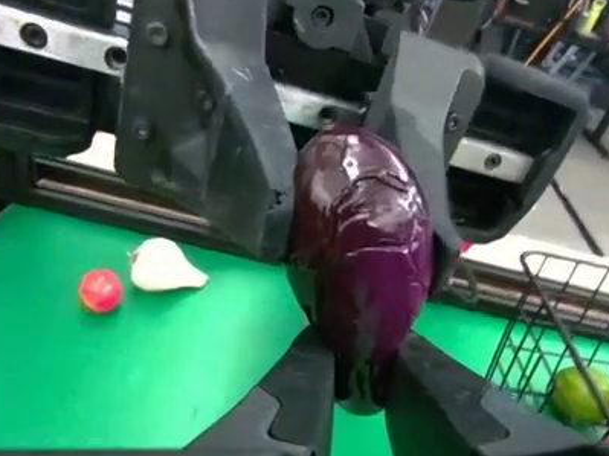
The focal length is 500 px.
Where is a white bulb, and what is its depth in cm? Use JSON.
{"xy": [164, 273], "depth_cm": 41.5}
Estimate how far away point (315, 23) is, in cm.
14.1
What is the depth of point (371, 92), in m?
0.149
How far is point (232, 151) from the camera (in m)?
0.091
